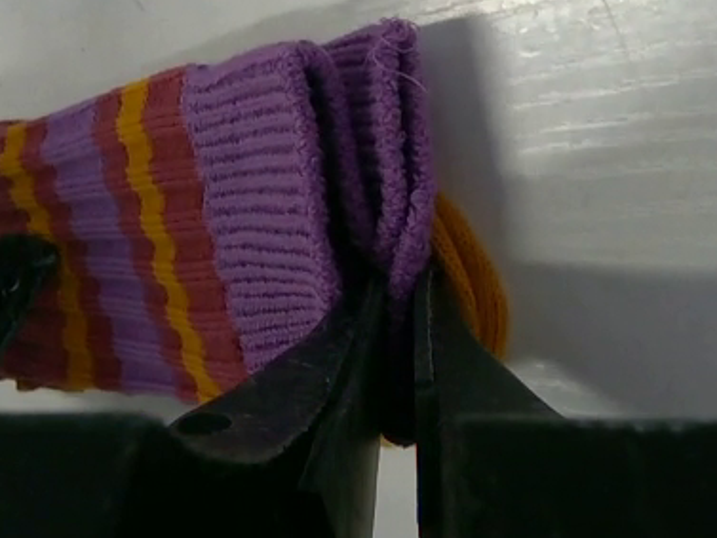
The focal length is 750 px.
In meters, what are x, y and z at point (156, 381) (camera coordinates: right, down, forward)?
(-0.051, 0.028, 0.199)

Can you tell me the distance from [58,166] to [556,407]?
0.446 feet

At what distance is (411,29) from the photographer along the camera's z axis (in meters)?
0.131

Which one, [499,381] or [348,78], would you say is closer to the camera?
[499,381]

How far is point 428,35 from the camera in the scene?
13.7 cm

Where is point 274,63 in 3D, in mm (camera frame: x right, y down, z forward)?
(-15, -37, 132)

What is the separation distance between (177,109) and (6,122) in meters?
0.090

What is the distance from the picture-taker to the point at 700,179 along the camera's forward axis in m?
0.112

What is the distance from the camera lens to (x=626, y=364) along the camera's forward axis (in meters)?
0.131

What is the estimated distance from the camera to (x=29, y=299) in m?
0.206

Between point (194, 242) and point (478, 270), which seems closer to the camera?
point (478, 270)

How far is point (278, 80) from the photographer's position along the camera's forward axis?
132 millimetres

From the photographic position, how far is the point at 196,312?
174mm

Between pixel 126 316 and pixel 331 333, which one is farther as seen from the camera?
pixel 126 316

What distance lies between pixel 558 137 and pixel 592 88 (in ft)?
0.036

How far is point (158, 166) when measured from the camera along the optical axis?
0.542 feet

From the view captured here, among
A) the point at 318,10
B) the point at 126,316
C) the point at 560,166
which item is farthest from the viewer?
the point at 126,316

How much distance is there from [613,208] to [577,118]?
1.6 centimetres

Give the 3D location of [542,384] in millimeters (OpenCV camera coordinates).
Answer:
(36, 22, 146)

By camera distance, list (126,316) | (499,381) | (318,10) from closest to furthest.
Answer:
(499,381), (318,10), (126,316)

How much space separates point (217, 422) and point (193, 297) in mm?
98

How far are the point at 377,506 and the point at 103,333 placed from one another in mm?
175

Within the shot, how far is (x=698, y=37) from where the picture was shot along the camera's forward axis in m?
0.105
